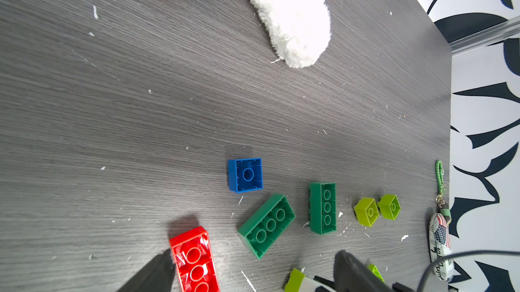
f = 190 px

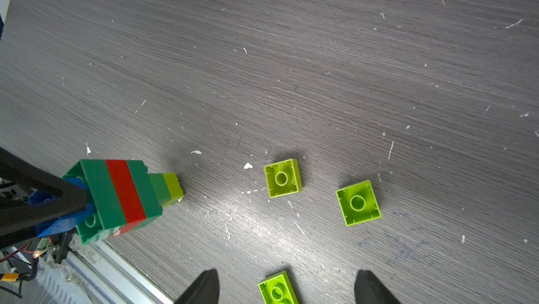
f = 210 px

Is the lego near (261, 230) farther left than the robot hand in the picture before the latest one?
no
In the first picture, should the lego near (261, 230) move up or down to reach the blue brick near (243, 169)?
up
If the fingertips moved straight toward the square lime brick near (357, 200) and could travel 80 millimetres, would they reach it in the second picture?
no
